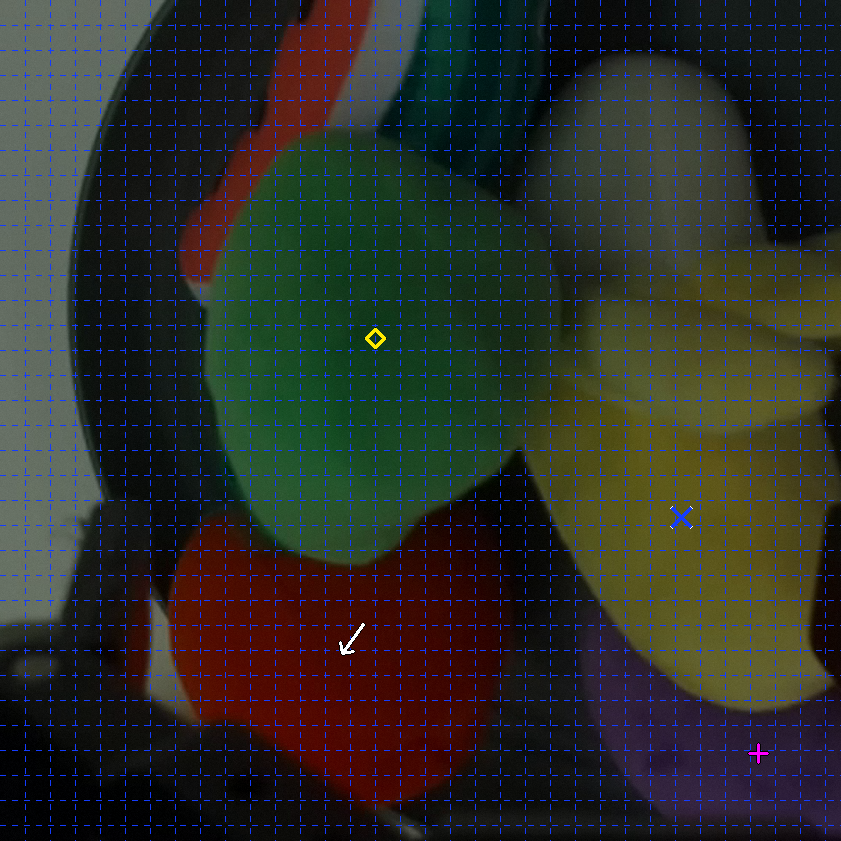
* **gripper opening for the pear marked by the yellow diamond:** 6cm
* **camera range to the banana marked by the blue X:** 21cm
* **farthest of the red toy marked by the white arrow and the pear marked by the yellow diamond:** The red toy
